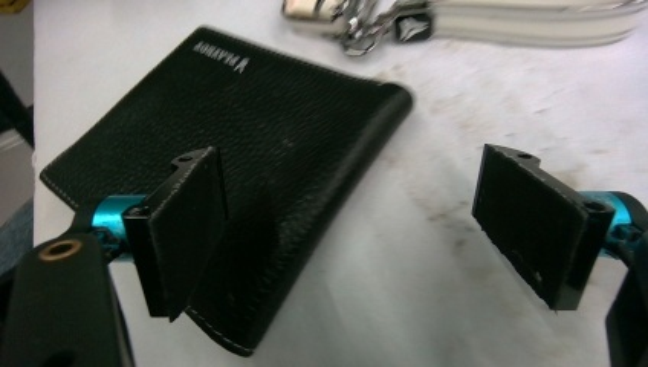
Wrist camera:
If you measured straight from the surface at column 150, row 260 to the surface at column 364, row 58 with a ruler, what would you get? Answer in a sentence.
It comes to 122 millimetres.

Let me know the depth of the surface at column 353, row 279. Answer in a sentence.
Its depth is about 102 millimetres.

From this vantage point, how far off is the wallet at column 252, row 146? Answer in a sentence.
That's 117 millimetres.

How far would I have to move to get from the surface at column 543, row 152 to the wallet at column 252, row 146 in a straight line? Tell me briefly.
Around 98 millimetres, point to point.

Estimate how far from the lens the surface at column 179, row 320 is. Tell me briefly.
108 millimetres or so.

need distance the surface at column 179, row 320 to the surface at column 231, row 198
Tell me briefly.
Close to 45 millimetres.

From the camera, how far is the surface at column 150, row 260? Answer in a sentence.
I'd say 54 millimetres.

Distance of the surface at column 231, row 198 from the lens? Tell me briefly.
Looks like 102 millimetres.

